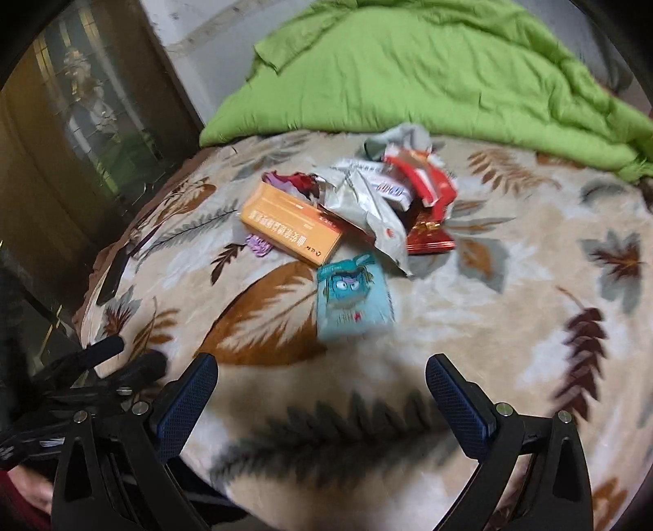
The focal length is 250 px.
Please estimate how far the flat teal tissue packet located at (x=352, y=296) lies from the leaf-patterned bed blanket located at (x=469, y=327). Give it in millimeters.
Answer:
94 mm.
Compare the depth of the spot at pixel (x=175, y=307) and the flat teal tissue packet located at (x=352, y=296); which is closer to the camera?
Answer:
The flat teal tissue packet located at (x=352, y=296).
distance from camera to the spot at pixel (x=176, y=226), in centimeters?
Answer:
40 cm.
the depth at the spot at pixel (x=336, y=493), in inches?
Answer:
5 in.
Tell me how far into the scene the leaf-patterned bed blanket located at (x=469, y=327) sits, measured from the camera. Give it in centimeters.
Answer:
16 cm.
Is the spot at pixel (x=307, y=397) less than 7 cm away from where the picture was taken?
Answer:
No.
